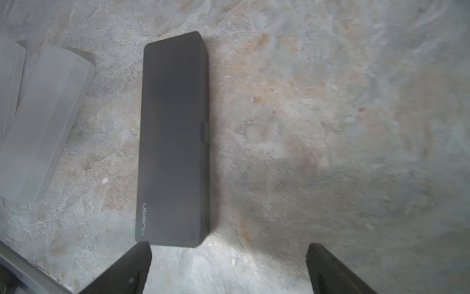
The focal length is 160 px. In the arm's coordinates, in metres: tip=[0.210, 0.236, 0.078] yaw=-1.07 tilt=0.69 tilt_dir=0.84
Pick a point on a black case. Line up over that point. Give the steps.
Black case: at (172, 215)
Going straight down, the gripper lands at: (249, 222)
Error right in the image ~ -0.067 m
Error up in the image ~ 0.006 m
Image right, in the arm's axes = (cos(yaw), sin(yaw)) = (cos(-1.07), sin(-1.07)) = (0.480, -0.877)
Image up, in the arm's axes = (-sin(yaw), cos(yaw)) = (0.877, 0.480)
Move = error right * image right + error up * image up = -0.067 * (0.480, -0.877) + 0.006 * (0.877, 0.480) = (-0.027, 0.062) m
Target = tip + move = (0.210, 0.236) + (-0.027, 0.062) = (0.183, 0.298) m
Distance to move = sqrt((-0.027)**2 + 0.062**2) = 0.068 m
Already lined up (within 0.02 m)? 0.068 >= 0.02, so no
